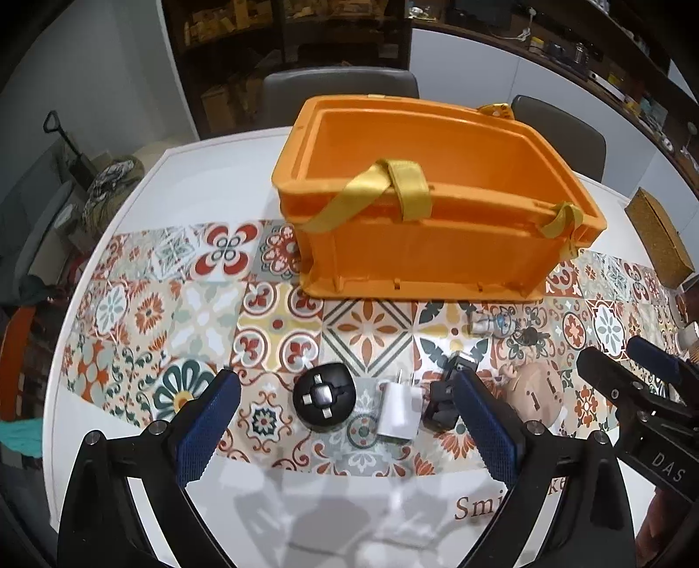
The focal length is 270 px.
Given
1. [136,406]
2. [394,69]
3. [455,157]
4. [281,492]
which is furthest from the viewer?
[394,69]

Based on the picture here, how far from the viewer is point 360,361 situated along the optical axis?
0.816ft

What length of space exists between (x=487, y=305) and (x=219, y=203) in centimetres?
40.2

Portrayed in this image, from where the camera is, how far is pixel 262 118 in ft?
1.651

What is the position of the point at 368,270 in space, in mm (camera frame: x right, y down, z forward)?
(21, -25, 254)

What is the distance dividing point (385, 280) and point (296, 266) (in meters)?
0.104

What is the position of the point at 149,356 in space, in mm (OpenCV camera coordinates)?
(-232, 70, 248)

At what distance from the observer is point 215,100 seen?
0.797 metres

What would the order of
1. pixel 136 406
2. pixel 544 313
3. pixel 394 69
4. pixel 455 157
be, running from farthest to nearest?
pixel 394 69
pixel 455 157
pixel 544 313
pixel 136 406

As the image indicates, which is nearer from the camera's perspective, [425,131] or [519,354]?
[519,354]

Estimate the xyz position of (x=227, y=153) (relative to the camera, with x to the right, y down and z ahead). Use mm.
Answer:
(-241, -292, 450)

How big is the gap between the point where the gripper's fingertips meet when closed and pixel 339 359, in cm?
12.2

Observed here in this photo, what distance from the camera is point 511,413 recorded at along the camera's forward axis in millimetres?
73

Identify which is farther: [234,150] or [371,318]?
[234,150]

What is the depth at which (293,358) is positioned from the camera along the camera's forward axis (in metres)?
0.251

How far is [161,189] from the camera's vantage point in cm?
40.9

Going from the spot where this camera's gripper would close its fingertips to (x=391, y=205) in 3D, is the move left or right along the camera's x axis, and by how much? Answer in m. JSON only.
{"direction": "right", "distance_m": 0.030}

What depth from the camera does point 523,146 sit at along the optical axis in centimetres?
25.0

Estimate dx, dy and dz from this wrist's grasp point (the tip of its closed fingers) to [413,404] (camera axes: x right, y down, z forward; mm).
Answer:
(56, 54, 76)

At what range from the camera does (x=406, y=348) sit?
0.833ft

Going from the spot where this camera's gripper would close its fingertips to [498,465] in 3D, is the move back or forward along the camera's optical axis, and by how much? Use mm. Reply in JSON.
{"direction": "back", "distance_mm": 67}

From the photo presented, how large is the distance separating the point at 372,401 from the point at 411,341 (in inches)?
2.78

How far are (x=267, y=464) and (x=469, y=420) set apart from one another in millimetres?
192

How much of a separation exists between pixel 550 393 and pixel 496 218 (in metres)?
0.171

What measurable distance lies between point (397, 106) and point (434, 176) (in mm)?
114

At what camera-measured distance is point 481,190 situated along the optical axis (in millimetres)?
156
